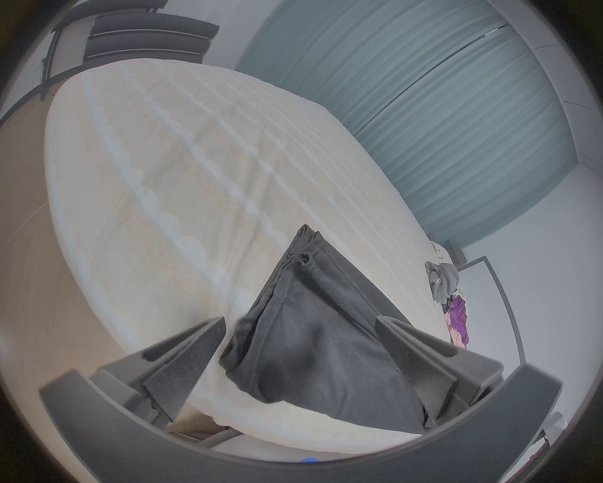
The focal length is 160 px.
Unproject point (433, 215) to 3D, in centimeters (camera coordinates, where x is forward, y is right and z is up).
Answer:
(139.3, 138.2, 27.2)

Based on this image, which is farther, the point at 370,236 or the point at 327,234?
the point at 370,236

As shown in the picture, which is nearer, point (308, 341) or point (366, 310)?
point (308, 341)

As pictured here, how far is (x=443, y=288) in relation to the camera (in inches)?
19.44

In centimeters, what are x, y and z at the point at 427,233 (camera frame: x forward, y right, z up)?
(154.1, 141.3, 9.0)

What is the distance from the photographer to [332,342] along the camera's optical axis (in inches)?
5.51

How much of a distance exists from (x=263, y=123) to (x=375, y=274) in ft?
1.17

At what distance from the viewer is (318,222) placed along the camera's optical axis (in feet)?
0.76

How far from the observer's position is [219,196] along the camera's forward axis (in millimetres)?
148

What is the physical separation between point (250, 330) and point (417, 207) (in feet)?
6.08

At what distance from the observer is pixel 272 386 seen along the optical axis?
91 mm

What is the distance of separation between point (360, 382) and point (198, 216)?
0.770 ft

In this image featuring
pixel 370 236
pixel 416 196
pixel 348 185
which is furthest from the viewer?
pixel 416 196

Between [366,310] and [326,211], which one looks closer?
[366,310]

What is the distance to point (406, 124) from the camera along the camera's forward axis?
1.07m

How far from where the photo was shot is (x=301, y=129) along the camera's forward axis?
0.38m

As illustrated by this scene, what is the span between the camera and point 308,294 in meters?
0.15

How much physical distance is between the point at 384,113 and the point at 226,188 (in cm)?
162.6

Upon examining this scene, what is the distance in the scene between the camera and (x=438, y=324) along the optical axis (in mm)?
449

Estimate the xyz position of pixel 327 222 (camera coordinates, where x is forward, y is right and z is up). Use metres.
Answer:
(0.247, 0.041, 0.029)

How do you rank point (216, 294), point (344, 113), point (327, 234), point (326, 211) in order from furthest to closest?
point (344, 113) → point (326, 211) → point (327, 234) → point (216, 294)

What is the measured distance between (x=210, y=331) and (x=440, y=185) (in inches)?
74.09

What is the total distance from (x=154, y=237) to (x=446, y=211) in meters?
2.03
